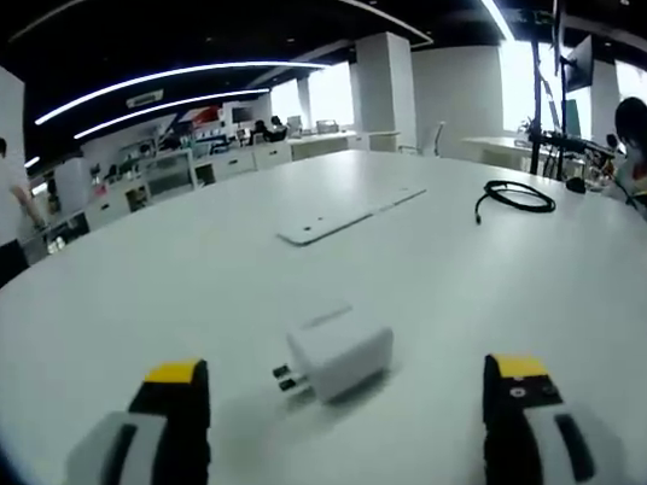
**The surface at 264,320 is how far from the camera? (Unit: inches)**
about 7.3 inches

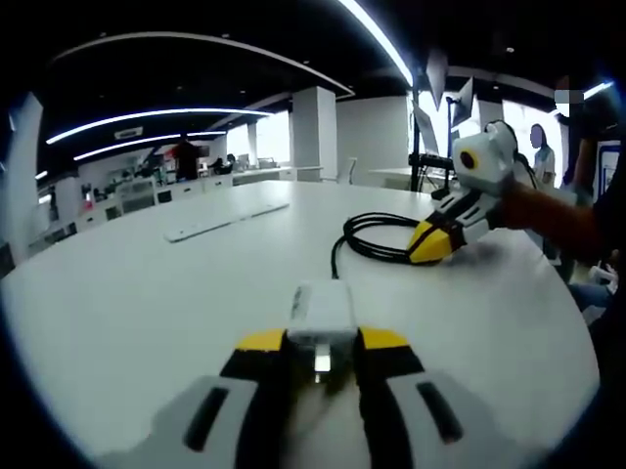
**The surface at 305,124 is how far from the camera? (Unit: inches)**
about 158.2 inches

